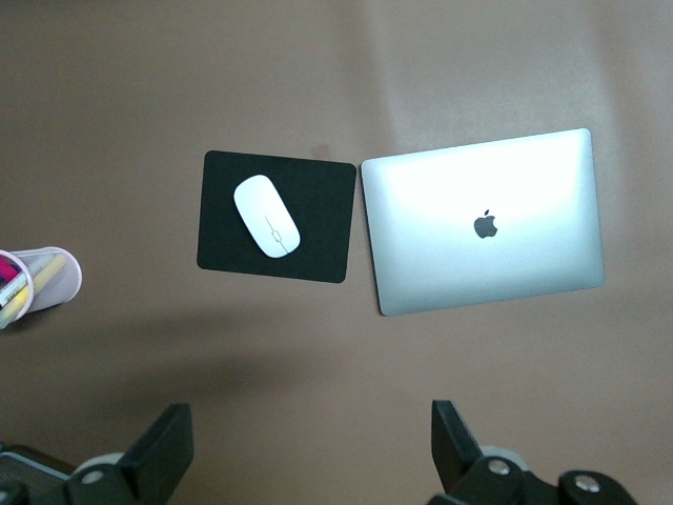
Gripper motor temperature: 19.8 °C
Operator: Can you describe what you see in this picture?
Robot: I see a closed silver laptop with an Apple logo, a white mouse on a black mat, and part of a light-coloured cup holding pens on a brown surface, with black gripper parts along the bottom edge.
Operator: The surface at [175, 390] is how far from the camera in inches?
Robot: about 22.8 inches
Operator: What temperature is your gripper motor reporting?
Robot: 19.8 °C
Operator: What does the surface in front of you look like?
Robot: It is a plain, brownish-tan flat surface with some faint shadows and creases.
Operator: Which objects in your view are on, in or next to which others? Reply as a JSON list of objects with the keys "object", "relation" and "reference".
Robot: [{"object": "white mouse", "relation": "on", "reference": "black mat"}, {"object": "black mat", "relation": "next to", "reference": "silver laptop"}, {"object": "pens", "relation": "in", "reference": "light-coloured cup"}]
Operator: How far away from the viewer does the table at [313, 447] sit in inches?
Robot: about 22.8 inches
Operator: the depth at the surface at [399, 399] in inches?
Robot: about 22.4 inches
